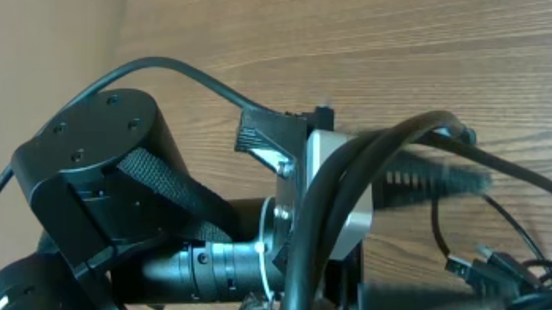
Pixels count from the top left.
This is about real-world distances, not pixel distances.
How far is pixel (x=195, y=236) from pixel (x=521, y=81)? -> ~357 mm.
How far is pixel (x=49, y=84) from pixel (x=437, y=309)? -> ~912 mm.
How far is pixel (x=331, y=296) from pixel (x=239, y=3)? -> ~613 mm.
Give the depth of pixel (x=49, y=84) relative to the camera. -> ~972 mm.
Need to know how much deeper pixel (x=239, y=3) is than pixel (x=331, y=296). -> ~522 mm.
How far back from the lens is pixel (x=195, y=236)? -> ~271 mm.
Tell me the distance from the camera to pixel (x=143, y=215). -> ~244 mm.
